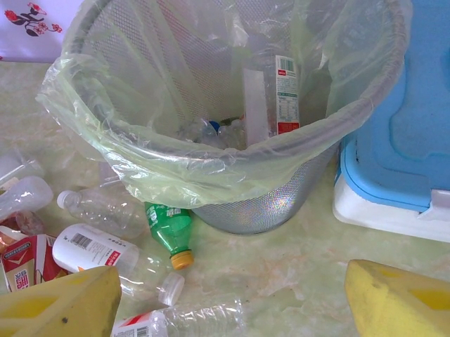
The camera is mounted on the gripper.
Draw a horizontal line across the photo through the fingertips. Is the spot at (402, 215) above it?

yes

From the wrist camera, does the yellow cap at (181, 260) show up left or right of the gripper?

left

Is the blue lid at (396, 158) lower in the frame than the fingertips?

no

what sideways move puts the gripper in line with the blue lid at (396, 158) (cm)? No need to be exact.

right 16

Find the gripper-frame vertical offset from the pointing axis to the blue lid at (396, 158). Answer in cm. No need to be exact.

down 3

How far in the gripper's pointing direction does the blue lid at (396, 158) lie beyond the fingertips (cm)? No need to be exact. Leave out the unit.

17

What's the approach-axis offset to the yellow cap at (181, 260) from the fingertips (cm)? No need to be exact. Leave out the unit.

22

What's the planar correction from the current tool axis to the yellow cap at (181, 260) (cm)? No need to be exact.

left 6; down 20

